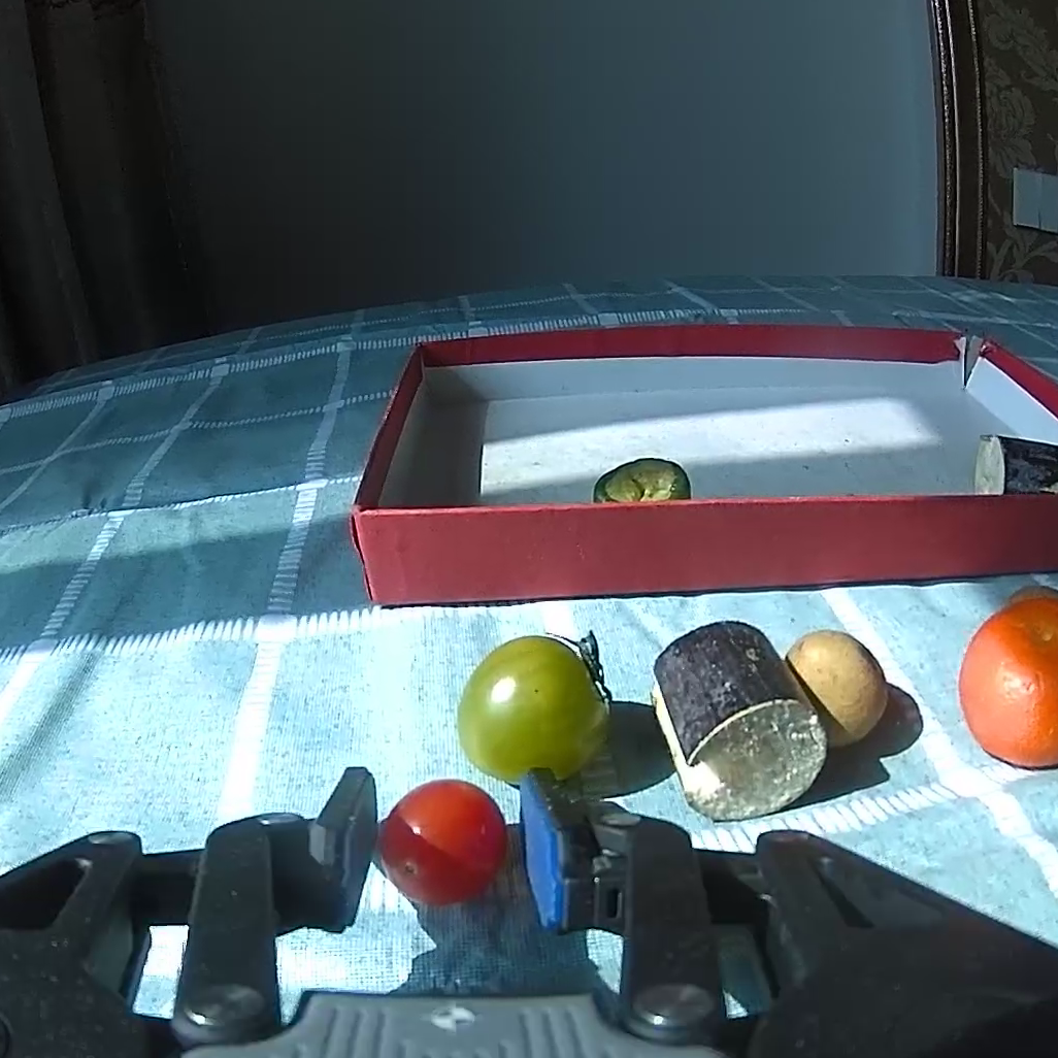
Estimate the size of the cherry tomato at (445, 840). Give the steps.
Actual size ≈ 2.4 cm
Opposite edges: (398, 888), (489, 797)
Size in the image = √((489 - 398)² + (888 - 797)²) = 129 px
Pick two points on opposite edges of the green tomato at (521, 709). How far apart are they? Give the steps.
Actual size ≈ 3.4 cm
Opposite edges: (457, 715), (608, 701)
Size in the image = √((608 - 457)² + (715 - 701)²) = 152 px
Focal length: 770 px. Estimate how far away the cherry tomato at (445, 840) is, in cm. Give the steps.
Depth = focal length × actual size / size in the image = 770 × 2.4 / 129 = 14.3 cm
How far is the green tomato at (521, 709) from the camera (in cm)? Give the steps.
Depth = focal length × actual size / size in the image = 770 × 3.4 / 152 = 17.2 cm
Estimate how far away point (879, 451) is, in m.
0.304
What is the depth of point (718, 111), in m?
0.926
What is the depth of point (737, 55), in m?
0.866
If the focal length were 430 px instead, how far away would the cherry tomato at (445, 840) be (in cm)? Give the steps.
Depth = focal length × actual size / size in the image = 430 × 2.4 / 129 = 8.0 cm
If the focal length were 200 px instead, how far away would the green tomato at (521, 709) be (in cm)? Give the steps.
Depth = focal length × actual size / size in the image = 200 × 3.4 / 152 = 4.5 cm
